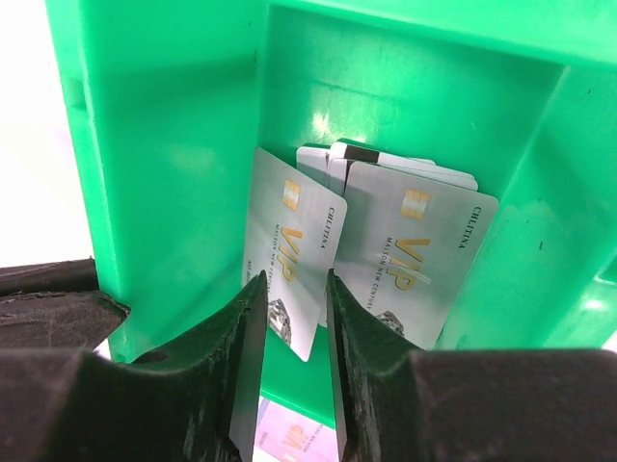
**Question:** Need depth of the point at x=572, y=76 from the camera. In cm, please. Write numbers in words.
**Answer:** Eleven centimetres.

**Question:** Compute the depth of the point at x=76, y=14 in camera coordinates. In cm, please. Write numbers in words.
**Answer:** Seven centimetres.

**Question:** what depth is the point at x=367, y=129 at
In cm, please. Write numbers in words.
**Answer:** Fourteen centimetres.

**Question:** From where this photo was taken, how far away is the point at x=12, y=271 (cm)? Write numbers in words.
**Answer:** Eleven centimetres.

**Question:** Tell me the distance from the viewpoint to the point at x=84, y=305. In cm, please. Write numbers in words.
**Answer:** Eleven centimetres.

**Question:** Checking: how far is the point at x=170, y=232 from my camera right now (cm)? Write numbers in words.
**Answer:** Twelve centimetres.

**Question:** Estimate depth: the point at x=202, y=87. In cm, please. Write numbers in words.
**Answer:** Eleven centimetres.

